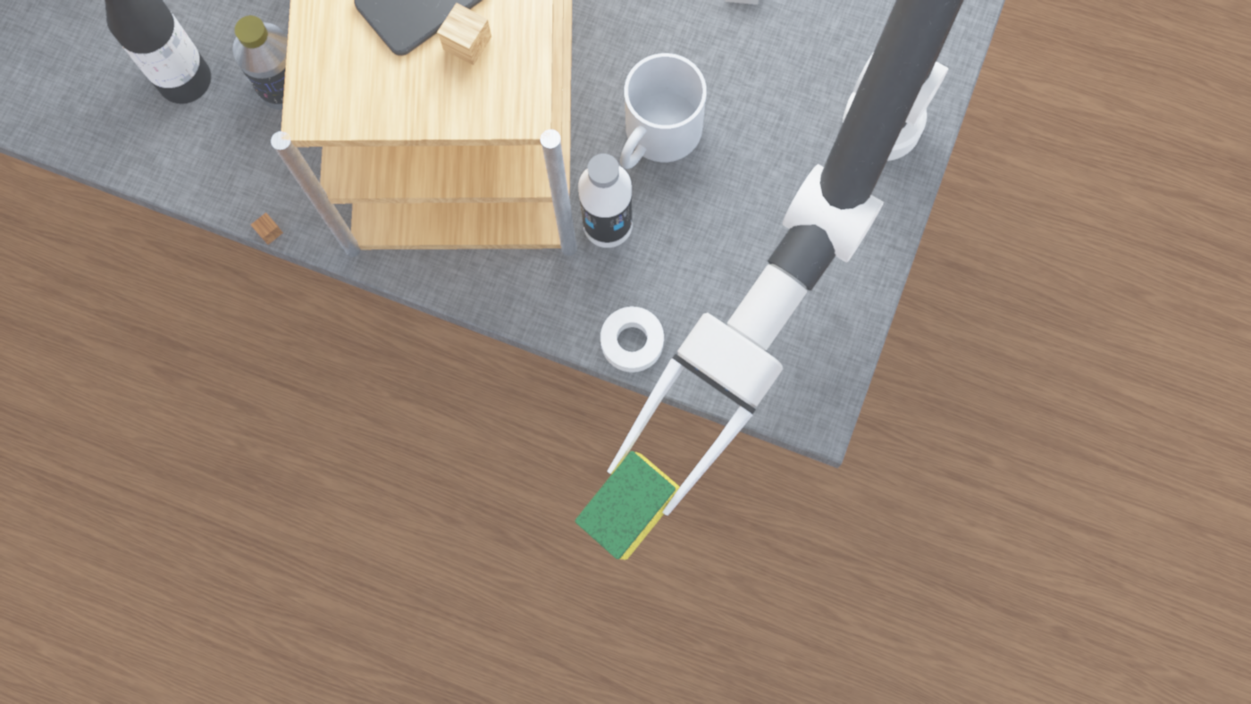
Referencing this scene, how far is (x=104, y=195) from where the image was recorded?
2.21 meters

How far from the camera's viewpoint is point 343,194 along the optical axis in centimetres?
123.3

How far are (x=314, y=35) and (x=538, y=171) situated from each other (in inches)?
9.41

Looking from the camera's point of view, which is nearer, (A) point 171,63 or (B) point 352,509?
(A) point 171,63

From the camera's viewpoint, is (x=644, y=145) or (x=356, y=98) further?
(x=644, y=145)

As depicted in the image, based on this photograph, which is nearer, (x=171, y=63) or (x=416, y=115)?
(x=416, y=115)

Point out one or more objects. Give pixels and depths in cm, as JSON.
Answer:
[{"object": "block", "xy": [266, 229], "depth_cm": 136.1}, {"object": "cube", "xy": [465, 34], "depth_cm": 109.0}]

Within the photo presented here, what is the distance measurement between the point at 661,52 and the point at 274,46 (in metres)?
0.41

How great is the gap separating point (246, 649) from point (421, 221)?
961mm

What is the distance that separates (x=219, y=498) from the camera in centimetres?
207.9

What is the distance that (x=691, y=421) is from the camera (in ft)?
6.89

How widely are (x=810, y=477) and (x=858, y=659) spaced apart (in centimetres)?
29.0

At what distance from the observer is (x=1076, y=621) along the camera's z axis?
6.600 ft

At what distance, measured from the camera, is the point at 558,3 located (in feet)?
4.20

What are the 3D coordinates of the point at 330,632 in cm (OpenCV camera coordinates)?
(-45.9, 43.5, 202.4)

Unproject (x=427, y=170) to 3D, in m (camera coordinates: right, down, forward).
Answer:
(-0.188, -0.173, 1.238)

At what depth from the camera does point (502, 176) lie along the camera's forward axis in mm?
1235

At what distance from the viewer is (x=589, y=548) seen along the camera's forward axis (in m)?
2.05
